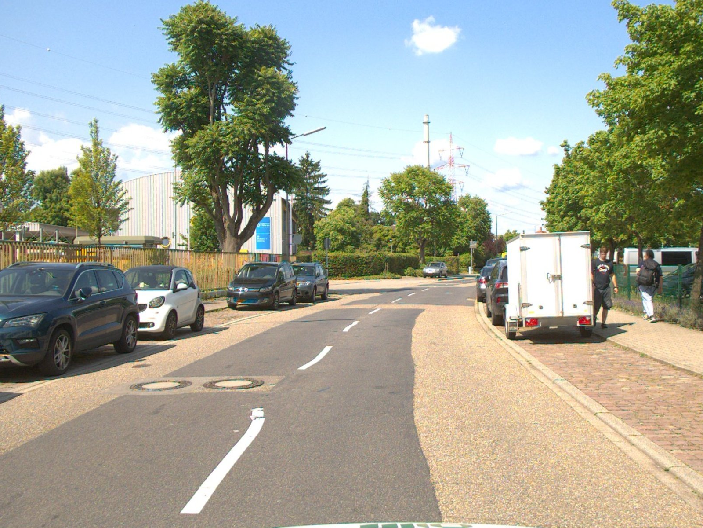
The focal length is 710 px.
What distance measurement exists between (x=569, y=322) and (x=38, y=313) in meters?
9.44

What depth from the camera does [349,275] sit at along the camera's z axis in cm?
6628

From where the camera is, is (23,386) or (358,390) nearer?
(358,390)

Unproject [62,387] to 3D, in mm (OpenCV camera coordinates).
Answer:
(-3764, 1530, 9412)

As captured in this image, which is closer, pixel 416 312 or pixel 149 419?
pixel 149 419

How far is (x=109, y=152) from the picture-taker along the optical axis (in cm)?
2461

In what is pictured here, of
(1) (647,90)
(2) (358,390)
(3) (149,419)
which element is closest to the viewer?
(3) (149,419)

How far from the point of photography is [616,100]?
13.8 m

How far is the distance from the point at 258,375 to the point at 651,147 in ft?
26.7

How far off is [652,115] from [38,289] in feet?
37.7

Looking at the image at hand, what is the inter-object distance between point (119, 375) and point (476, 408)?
5401 millimetres

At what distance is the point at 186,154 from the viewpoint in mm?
36845

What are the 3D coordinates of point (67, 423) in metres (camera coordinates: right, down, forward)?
(-2.79, 1.49, 7.09)

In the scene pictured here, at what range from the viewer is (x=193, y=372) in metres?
10.4

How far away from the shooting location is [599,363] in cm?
1121

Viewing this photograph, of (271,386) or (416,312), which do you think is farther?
(416,312)

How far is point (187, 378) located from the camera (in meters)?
9.92

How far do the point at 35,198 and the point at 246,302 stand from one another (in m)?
8.06

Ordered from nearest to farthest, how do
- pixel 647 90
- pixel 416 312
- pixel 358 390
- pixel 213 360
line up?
pixel 358 390 → pixel 213 360 → pixel 647 90 → pixel 416 312

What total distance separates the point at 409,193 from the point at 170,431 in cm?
7358

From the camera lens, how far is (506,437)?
20.8 ft

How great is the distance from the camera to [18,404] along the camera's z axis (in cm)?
831

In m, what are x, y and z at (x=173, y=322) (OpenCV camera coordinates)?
(-3.91, 1.22, 15.76)
